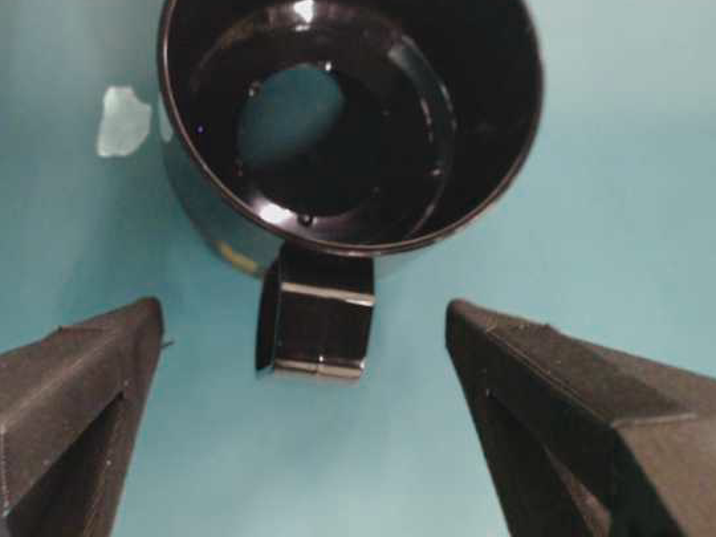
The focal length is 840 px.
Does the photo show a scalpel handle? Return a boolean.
False
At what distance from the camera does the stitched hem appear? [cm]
I can't tell, because I don't see any stitched hem.
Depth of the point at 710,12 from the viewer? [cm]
24.9 cm.
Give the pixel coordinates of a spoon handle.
I don't see a spoon handle.
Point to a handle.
316,322
